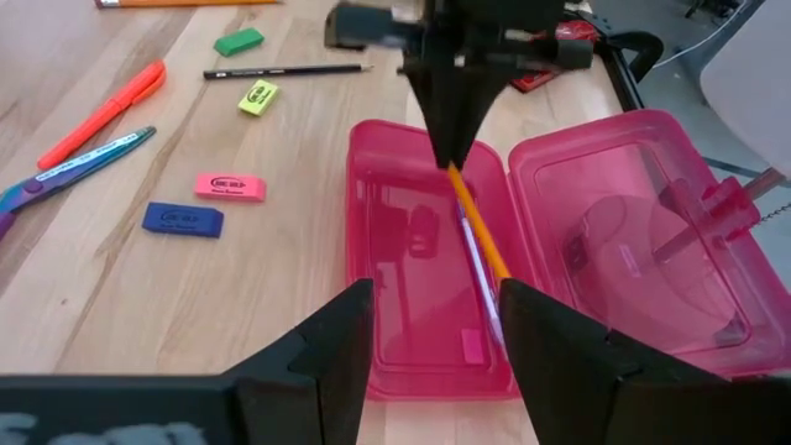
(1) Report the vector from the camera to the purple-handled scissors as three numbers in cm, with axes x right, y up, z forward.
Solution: (-23.6, 3.0, 27.0)
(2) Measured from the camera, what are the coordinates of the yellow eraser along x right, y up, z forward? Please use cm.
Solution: (-12.7, 11.8, 36.7)
